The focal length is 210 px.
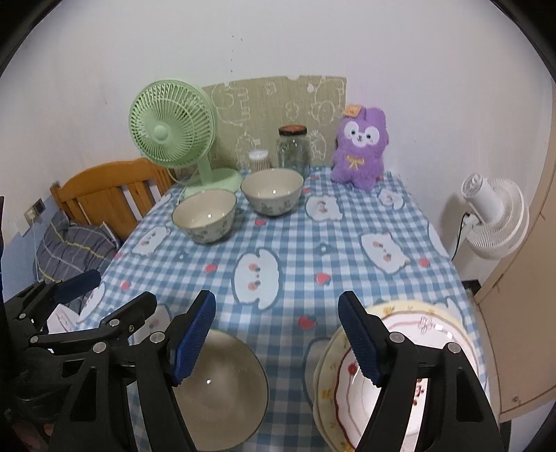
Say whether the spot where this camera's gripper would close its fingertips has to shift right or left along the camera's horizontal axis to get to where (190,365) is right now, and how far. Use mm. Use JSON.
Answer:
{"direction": "left", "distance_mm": 37}

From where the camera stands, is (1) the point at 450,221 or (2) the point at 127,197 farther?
(2) the point at 127,197

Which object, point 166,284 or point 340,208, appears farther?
point 340,208

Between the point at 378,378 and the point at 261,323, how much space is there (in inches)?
8.93

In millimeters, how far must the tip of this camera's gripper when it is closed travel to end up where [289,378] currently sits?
152

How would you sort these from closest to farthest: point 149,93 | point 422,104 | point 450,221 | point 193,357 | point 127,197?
point 193,357, point 149,93, point 422,104, point 450,221, point 127,197

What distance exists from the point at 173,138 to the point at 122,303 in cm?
33.2

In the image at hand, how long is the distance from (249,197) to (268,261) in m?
0.12

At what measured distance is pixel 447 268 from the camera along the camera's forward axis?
294 mm

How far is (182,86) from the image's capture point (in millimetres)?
299

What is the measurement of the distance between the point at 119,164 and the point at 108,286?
531 mm

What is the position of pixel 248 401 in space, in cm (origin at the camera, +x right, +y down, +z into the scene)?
(-2.4, 14.2, 14.7)

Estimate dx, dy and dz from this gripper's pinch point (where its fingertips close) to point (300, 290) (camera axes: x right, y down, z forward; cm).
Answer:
(3.4, 3.9, 17.7)

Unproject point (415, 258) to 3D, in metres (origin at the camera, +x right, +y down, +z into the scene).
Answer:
(0.248, 0.035, 0.324)

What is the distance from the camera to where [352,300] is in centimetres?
10.3

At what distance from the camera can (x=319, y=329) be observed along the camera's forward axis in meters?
0.26

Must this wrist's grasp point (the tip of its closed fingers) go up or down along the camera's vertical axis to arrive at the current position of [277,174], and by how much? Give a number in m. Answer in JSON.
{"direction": "up", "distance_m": 0.178}

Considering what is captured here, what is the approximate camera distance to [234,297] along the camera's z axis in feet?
1.00

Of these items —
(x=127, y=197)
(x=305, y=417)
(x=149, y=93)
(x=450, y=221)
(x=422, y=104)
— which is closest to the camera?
(x=305, y=417)

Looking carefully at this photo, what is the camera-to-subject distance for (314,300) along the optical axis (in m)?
0.29

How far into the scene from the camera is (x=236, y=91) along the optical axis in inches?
18.74

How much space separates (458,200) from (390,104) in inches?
18.57

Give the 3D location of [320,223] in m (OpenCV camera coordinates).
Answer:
(0.087, -0.030, 0.414)

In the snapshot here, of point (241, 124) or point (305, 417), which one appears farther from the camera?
point (241, 124)

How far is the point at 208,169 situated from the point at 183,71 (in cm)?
31.8

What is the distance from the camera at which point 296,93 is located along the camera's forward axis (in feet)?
1.54

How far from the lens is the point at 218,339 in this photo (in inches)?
7.26
